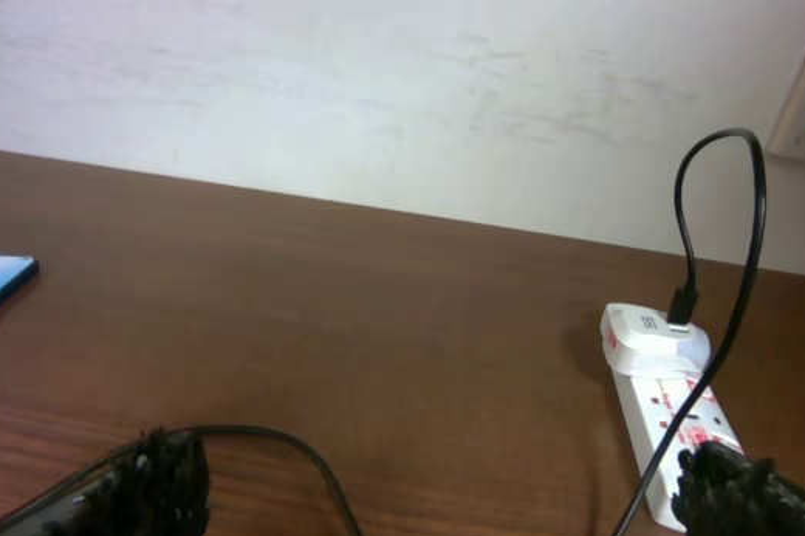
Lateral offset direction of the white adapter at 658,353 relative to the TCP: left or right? Right.
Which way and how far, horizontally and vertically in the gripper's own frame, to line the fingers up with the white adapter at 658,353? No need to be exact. 14cm right and 12cm down.
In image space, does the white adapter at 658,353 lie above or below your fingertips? Above.
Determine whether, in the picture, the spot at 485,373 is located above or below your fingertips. Above.
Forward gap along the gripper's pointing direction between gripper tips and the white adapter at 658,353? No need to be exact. 22cm.
